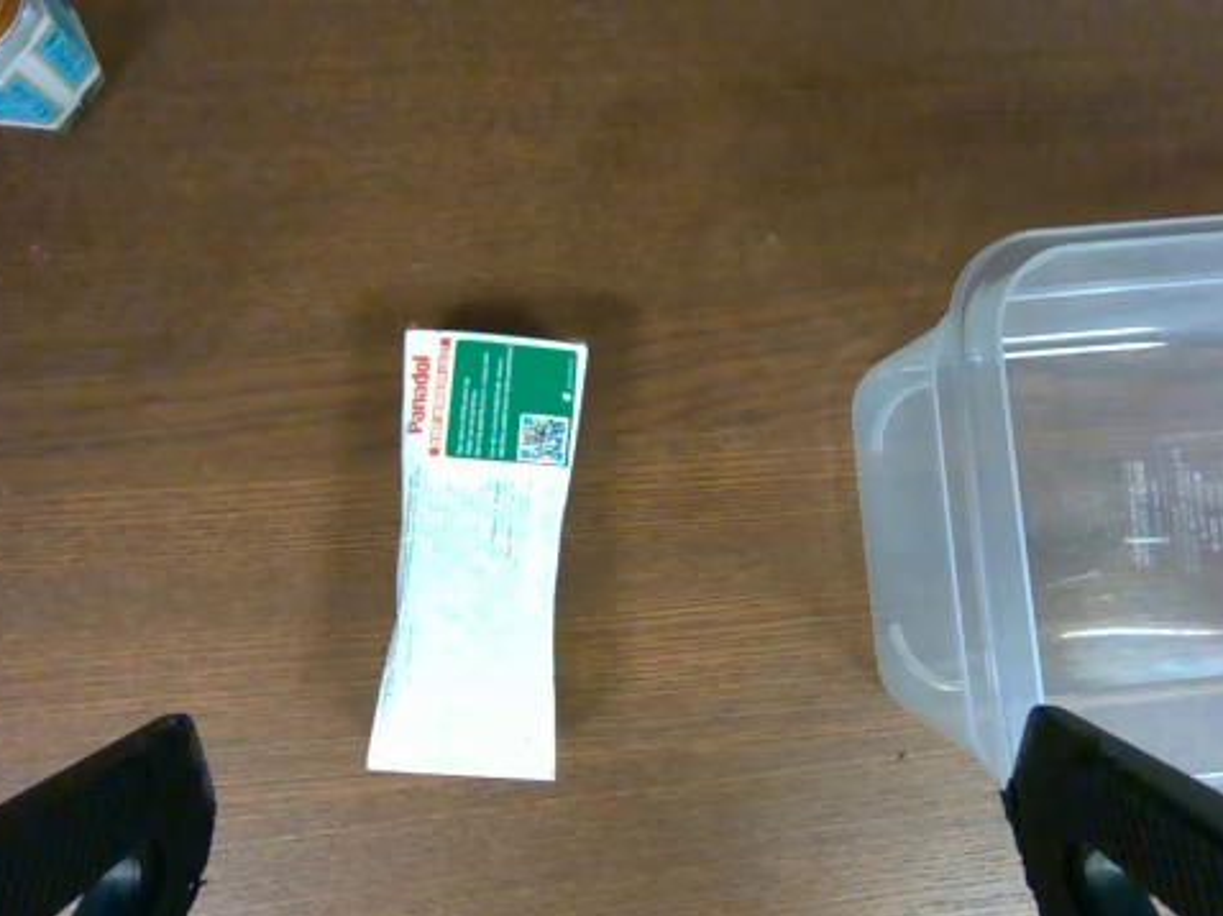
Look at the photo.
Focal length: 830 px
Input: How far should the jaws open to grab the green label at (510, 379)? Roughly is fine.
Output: about 3 cm
